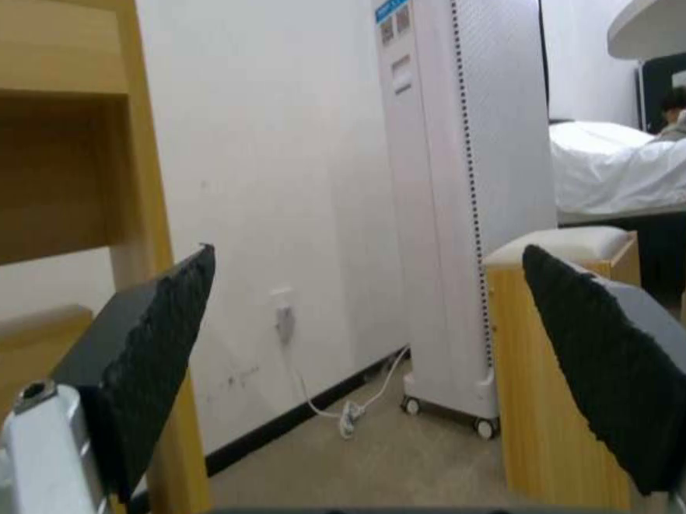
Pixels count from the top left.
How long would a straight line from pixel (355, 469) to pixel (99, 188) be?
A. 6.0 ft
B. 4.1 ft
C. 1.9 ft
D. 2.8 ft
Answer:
D
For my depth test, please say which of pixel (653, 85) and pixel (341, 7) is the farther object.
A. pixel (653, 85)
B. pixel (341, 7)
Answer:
A
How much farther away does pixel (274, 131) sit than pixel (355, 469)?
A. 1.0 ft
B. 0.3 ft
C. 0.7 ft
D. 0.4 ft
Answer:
A
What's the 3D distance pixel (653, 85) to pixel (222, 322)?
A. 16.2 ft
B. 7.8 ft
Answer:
A
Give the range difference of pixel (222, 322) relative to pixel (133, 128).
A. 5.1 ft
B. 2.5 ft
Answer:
B
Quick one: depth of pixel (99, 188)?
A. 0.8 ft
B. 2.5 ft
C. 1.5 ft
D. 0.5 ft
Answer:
B
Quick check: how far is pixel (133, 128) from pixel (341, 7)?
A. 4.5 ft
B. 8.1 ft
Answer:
A
